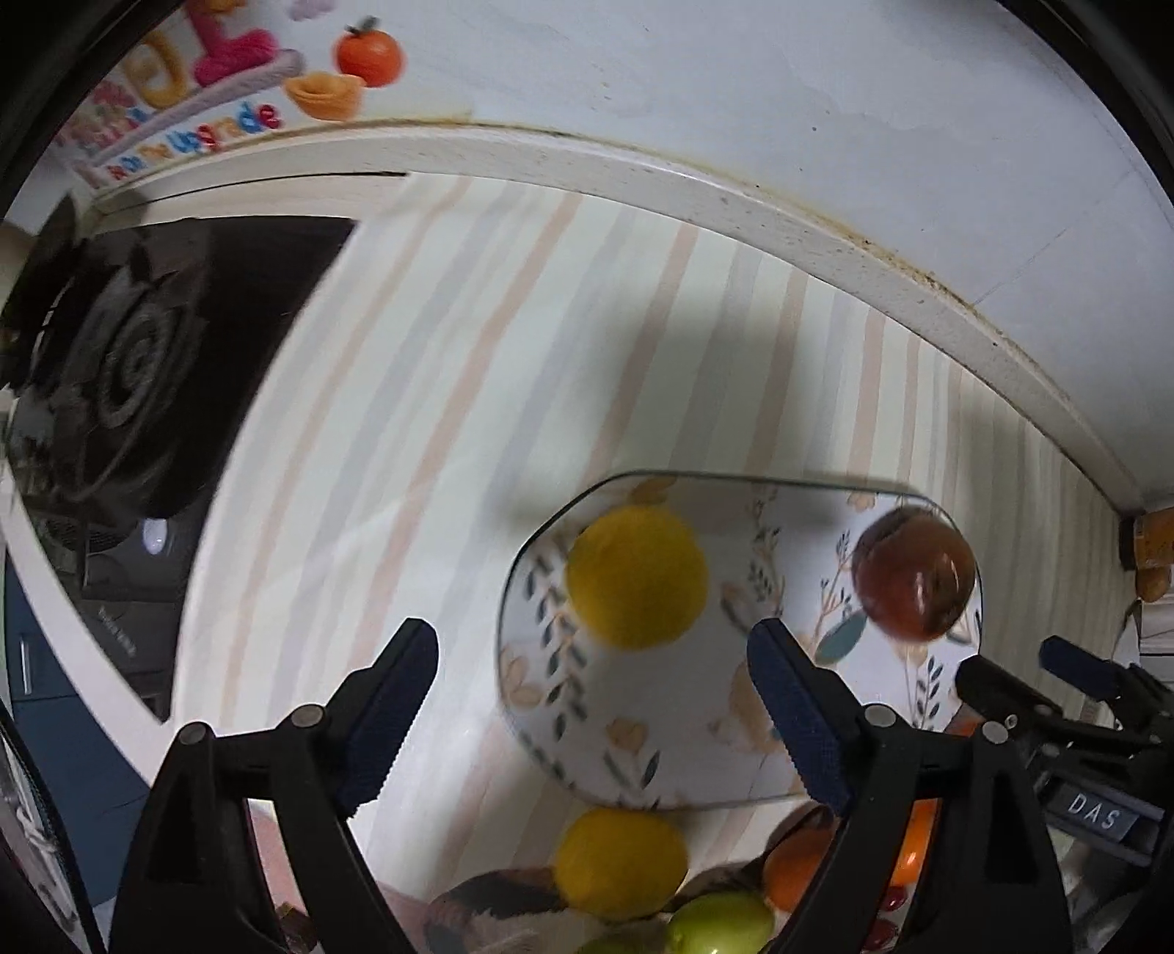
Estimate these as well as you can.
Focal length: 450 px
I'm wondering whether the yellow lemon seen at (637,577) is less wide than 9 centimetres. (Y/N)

Y

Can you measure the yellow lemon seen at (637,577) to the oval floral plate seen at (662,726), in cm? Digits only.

9.3

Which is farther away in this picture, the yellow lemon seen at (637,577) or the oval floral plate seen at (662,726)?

oval floral plate

